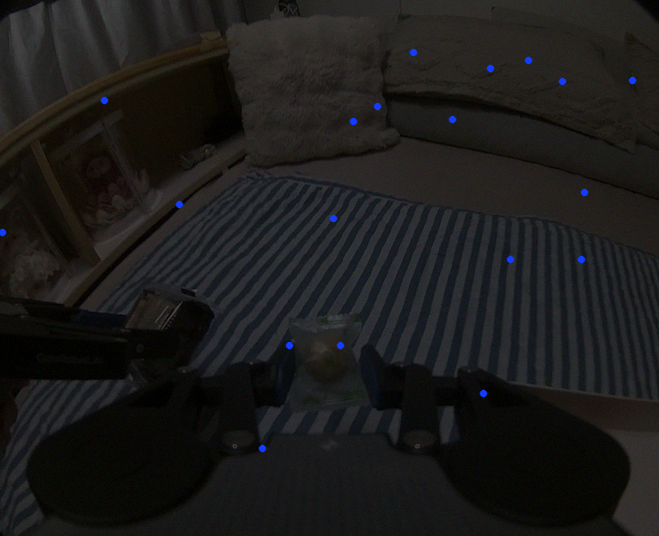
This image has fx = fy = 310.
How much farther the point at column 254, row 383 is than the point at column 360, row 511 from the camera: 0.053 m.
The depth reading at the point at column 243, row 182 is 0.543 m.
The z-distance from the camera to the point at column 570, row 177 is 0.515 m.
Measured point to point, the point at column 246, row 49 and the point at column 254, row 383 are 0.675 m apart.
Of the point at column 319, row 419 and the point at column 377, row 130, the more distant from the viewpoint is the point at column 377, row 130.
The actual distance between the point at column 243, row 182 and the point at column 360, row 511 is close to 0.577 m.
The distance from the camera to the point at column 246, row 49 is 0.491 m.
